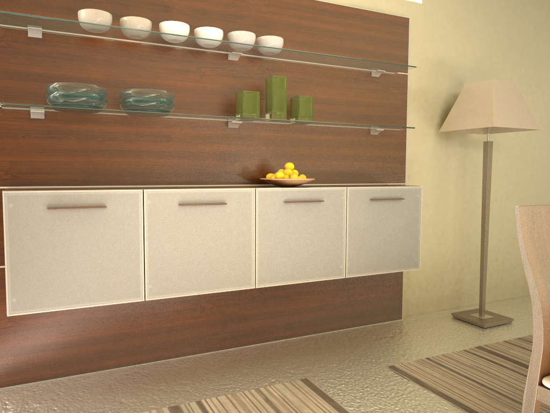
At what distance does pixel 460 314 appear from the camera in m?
3.68

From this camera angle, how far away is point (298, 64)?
311 cm

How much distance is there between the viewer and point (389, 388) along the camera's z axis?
249cm

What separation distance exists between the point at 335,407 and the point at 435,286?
74.3 inches

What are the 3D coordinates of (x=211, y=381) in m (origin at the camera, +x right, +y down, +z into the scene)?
(-0.34, 0.94, 2.57)

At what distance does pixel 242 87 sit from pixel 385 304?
1894mm

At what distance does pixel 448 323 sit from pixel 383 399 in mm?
1429

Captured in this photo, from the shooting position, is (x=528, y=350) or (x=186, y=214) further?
(x=528, y=350)

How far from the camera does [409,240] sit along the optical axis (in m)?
3.18

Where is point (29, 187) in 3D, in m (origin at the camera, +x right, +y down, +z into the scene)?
(-1.27, -0.10, 2.46)

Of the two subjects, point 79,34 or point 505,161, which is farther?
point 505,161

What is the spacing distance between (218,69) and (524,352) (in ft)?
8.49

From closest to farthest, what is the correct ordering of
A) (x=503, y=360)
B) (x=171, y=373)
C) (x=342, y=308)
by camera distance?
(x=171, y=373)
(x=503, y=360)
(x=342, y=308)

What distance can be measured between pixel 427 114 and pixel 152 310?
2476 mm

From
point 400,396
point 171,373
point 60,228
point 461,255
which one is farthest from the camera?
point 461,255

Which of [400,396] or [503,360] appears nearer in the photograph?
[400,396]

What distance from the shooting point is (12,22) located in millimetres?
2280

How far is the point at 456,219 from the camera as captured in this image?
3.89 metres

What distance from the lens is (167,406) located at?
2.29 metres

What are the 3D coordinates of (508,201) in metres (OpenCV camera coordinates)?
(2.05, -0.04, 4.17)

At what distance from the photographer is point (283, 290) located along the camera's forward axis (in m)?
3.17

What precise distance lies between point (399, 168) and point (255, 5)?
60.9 inches

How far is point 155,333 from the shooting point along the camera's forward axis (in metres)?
2.81
